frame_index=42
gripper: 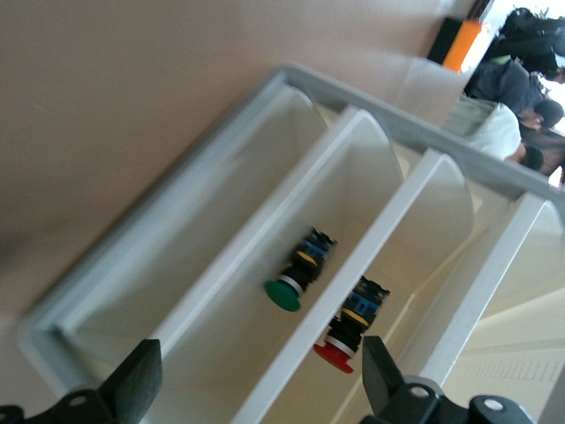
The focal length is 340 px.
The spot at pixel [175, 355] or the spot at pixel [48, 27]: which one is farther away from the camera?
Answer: spot at pixel [175, 355]
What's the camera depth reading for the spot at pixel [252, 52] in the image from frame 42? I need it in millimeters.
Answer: 267
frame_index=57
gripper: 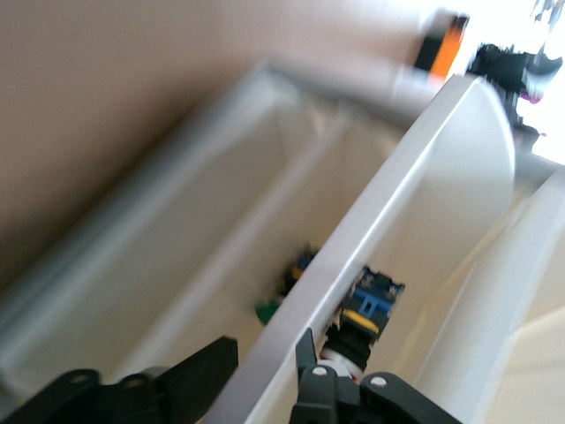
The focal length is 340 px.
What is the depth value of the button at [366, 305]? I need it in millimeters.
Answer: 183
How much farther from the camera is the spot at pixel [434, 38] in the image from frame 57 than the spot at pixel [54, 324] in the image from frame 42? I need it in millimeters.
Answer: 394
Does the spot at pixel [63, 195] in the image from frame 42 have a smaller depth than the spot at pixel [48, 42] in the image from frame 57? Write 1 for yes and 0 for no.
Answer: 0
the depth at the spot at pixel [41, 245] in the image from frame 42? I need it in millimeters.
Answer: 212
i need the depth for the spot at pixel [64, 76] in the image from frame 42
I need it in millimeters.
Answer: 169
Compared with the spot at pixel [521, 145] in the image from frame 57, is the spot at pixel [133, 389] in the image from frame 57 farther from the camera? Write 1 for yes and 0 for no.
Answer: 0
